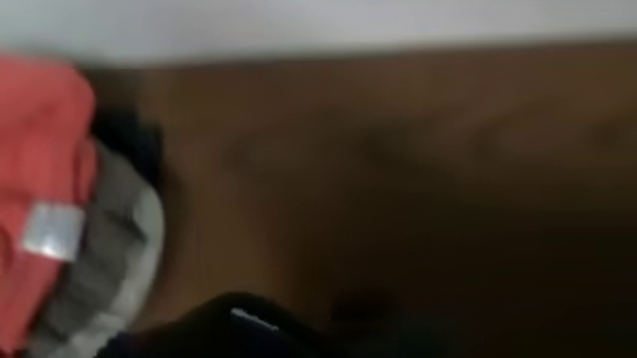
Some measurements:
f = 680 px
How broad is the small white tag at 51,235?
33 millimeters.
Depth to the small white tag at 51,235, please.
409 millimeters.
